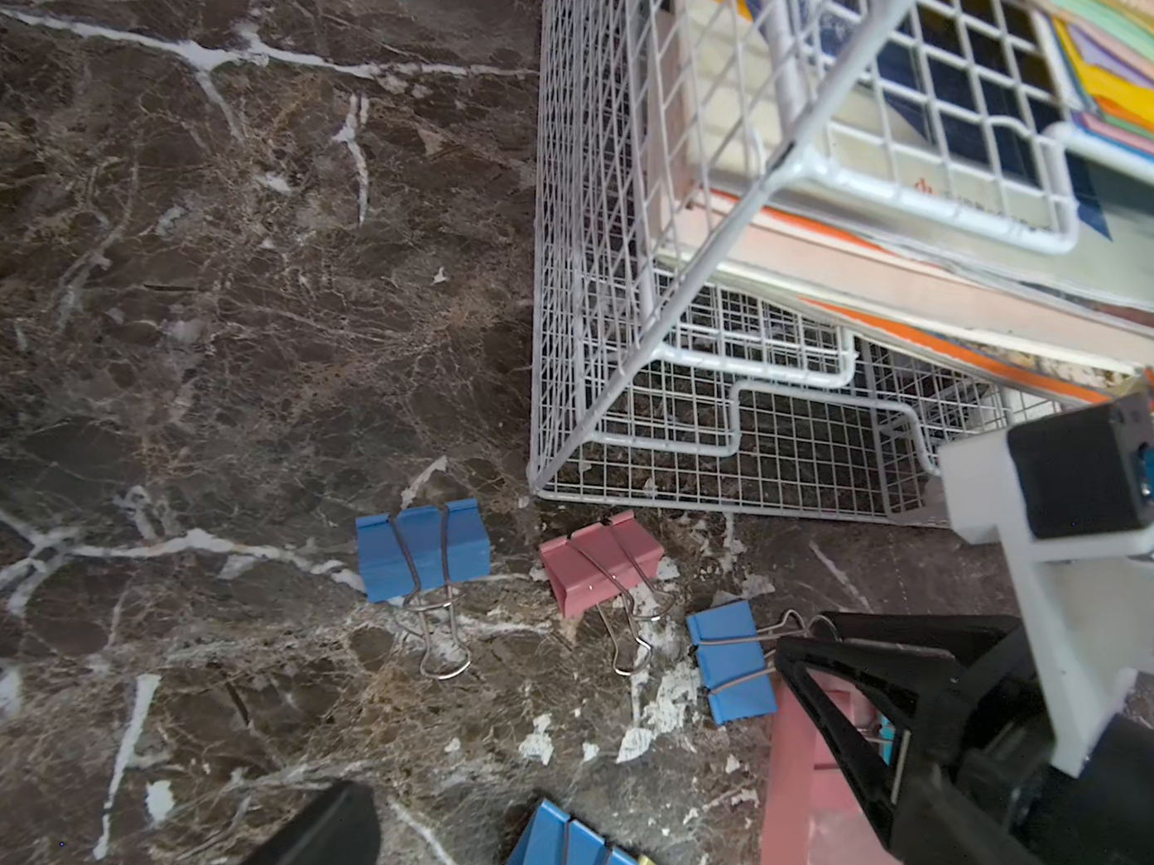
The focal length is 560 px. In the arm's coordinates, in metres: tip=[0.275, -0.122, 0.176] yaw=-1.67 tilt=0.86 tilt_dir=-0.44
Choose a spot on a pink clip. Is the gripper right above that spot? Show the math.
Pink clip: pixel (598, 560)
Spot straight below the gripper: (503, 741)
Gap right in the image ~ 0.033 m
Gap up in the image ~ 0.071 m
Image right, in the arm's axes = (cos(yaw), sin(yaw)) = (cos(-1.67), sin(-1.67)) = (-0.099, -0.995)
Image up, in the arm's axes = (-sin(yaw), cos(yaw)) = (0.995, -0.099)
Move = gap right * image right + gap up * image up = 0.033 * (-0.099, -0.995) + 0.071 * (0.995, -0.099) = (0.067, -0.040) m
New position = tip + move = (0.275, -0.122) + (0.067, -0.040) = (0.342, -0.162) m
Length of the move = sqrt(0.067**2 + (-0.040)**2) = 0.078 m
Lined up (within 0.02 m)? 0.078 >= 0.02, so no
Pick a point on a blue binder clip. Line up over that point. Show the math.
Blue binder clip: pixel (421, 550)
Spot straight below the gripper: (503, 741)
Gap right in the image ~ -0.041 m
Gap up in the image ~ 0.069 m
Image right, in the arm's axes = (cos(yaw), sin(yaw)) = (cos(-1.67), sin(-1.67)) = (-0.099, -0.995)
Image up, in the arm's axes = (-sin(yaw), cos(yaw)) = (0.995, -0.099)
Move = gap right * image right + gap up * image up = -0.041 * (-0.099, -0.995) + 0.069 * (0.995, -0.099) = (0.073, 0.034) m
New position = tip + move = (0.275, -0.122) + (0.073, 0.034) = (0.348, -0.088) m
Length of the move = sqrt(0.073**2 + 0.034**2) = 0.081 m
Lined up already (within 0.02 m)? 0.081 >= 0.02, so no
